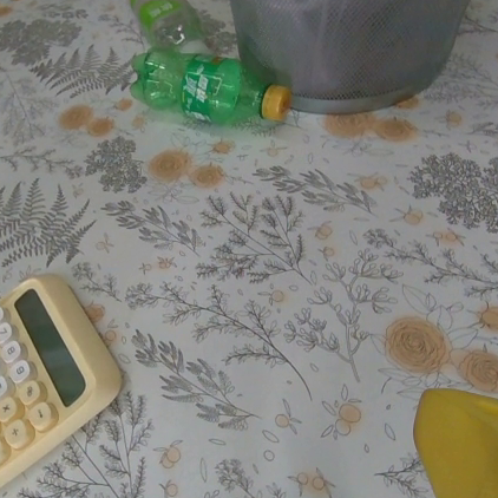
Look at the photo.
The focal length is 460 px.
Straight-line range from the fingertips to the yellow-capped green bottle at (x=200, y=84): 374 millimeters.
